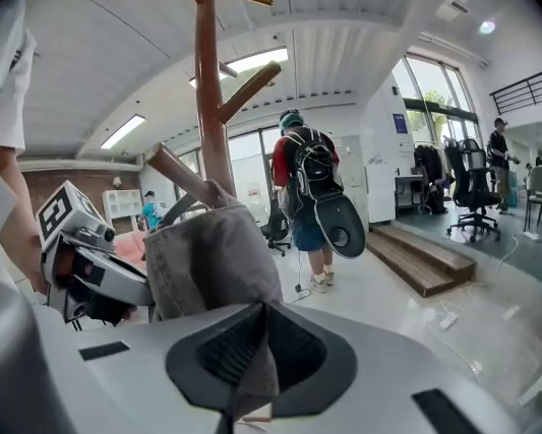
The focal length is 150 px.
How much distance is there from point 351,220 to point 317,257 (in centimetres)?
46.3

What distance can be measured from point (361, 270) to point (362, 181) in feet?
5.278

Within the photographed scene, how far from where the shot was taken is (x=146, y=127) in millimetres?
2424

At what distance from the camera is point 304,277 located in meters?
1.663

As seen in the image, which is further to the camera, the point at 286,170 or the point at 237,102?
the point at 286,170

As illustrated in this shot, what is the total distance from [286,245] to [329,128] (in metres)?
2.469

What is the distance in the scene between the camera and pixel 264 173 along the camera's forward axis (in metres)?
3.362

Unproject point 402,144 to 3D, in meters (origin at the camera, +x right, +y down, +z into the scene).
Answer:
(2.754, -1.568, 2.523)

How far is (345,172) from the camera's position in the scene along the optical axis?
7.993 feet

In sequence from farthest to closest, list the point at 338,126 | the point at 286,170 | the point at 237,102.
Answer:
1. the point at 338,126
2. the point at 286,170
3. the point at 237,102

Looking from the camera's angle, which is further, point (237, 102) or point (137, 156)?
point (137, 156)

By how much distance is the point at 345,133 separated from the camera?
8.933ft

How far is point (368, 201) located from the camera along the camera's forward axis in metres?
2.431

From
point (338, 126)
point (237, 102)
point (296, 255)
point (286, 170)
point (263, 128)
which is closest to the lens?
point (237, 102)

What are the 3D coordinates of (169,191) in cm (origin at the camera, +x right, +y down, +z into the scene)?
(-262.7, -69.0, 354.4)

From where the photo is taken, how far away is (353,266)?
1.672 metres

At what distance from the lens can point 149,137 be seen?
2831mm

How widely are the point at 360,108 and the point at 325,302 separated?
11.844 feet

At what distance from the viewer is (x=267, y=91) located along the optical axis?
7.957ft

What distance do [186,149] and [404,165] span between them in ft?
16.597

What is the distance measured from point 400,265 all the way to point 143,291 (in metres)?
1.897

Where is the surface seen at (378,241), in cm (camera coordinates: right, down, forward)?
(158.6, 33.9, 197.1)
